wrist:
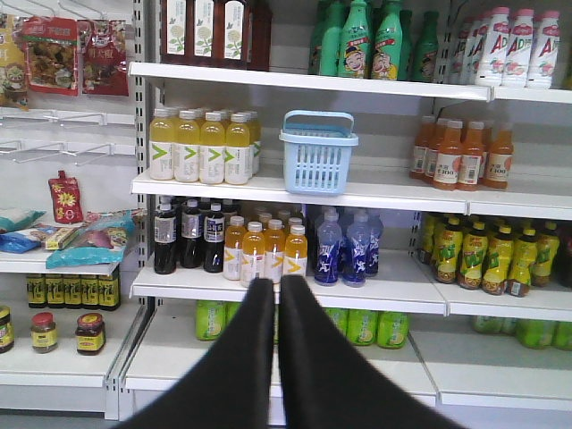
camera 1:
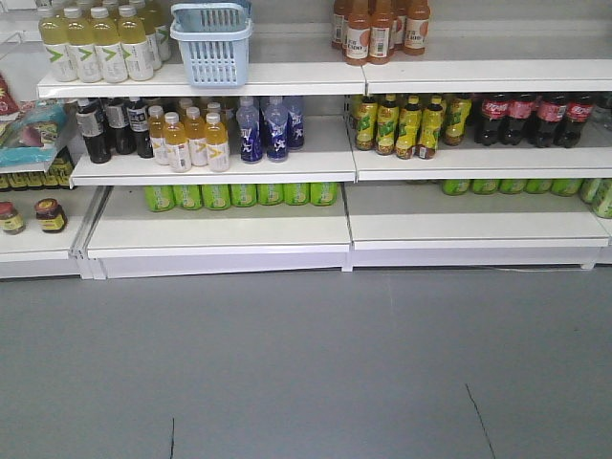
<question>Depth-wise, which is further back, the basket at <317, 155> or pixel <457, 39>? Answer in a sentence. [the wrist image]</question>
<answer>Out of the basket at <317, 155> and pixel <457, 39>, the one further from the camera is pixel <457, 39>.</answer>
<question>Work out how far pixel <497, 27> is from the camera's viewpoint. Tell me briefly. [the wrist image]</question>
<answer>The distance from the camera to pixel <497, 27> is 113 centimeters.</answer>
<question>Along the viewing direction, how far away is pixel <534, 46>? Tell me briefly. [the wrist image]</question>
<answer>Pixel <534, 46> lies at roughly 115 centimeters from the camera.</answer>
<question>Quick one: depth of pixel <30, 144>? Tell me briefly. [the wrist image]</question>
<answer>Pixel <30, 144> appears at a camera distance of 142 centimeters.</answer>
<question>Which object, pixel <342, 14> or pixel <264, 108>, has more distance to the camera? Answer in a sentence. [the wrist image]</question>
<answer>Of pixel <342, 14> and pixel <264, 108>, the camera is farther from pixel <264, 108>.</answer>
